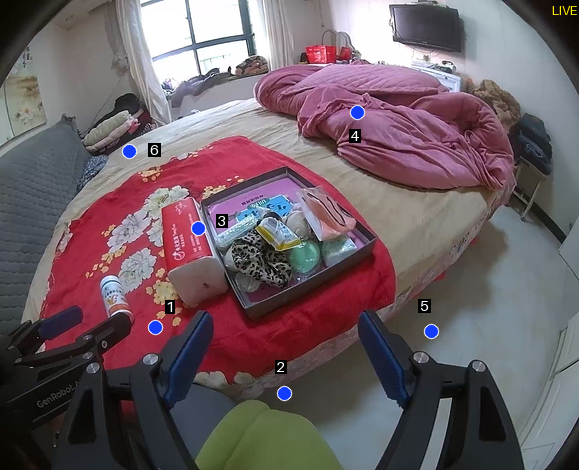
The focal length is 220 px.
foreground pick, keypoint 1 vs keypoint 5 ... Keypoint 1.
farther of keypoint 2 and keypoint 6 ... Keypoint 6.
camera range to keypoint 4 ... 50.1 cm.
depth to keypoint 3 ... 32.3 cm.
